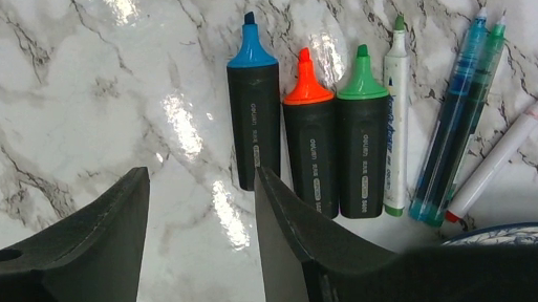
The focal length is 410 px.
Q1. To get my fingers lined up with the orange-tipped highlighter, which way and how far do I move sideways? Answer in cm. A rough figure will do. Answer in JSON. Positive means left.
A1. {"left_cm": -5}

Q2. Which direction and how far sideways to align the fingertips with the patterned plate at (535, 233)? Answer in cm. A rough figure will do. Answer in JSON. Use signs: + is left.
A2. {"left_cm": -18}

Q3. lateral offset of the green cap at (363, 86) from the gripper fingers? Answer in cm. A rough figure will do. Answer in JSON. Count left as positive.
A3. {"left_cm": -8}

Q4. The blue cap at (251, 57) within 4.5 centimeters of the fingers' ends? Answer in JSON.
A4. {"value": false}

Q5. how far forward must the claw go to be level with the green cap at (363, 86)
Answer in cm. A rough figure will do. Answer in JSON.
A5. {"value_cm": 7}

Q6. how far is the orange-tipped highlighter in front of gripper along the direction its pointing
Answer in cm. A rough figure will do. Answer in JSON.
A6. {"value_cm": 6}

